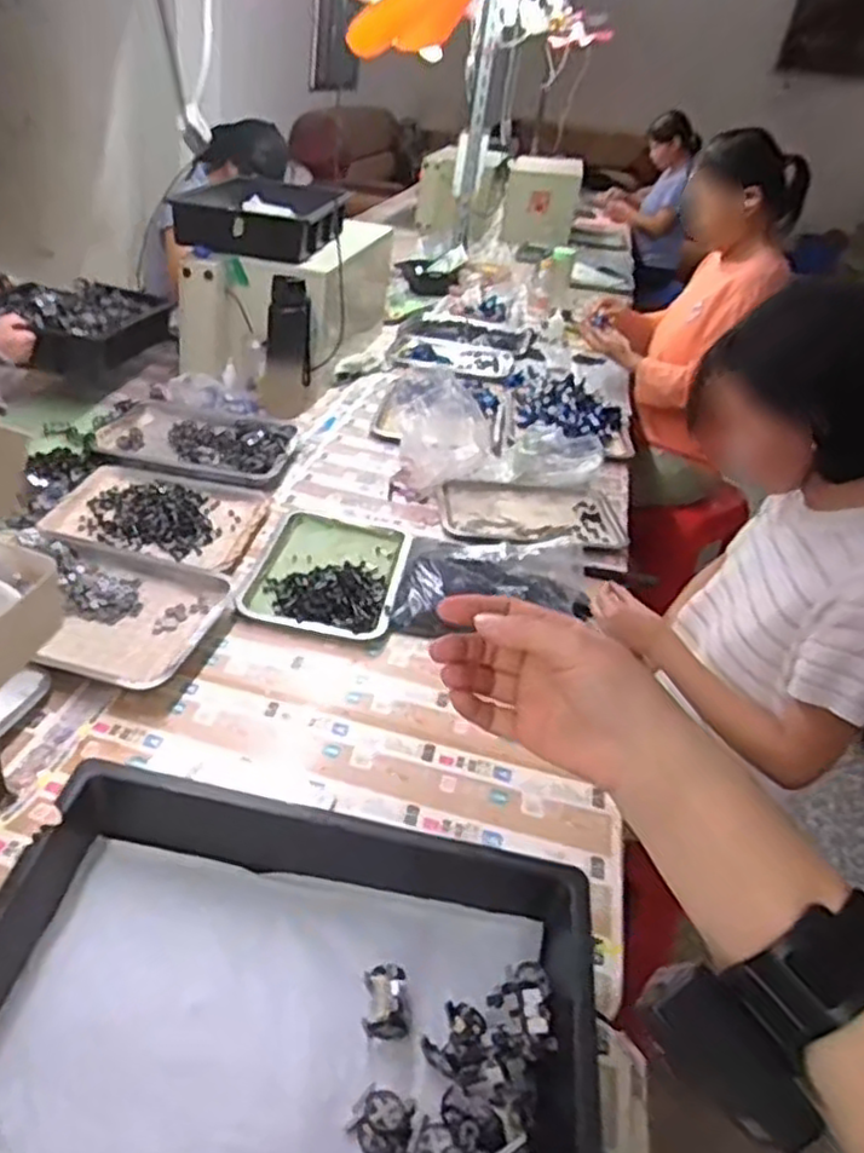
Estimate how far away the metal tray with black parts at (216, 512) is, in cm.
130.3
